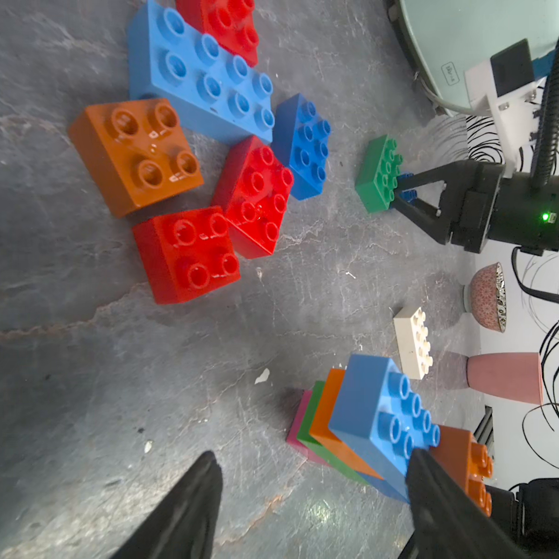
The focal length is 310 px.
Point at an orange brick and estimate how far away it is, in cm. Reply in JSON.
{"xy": [127, 138], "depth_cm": 10.4}
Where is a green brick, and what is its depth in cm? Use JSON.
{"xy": [376, 181], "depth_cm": 26.9}
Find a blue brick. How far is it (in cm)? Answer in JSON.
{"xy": [218, 94], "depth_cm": 13.5}
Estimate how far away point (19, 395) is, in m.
0.10
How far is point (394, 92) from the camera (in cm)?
36.5
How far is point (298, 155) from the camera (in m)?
0.18
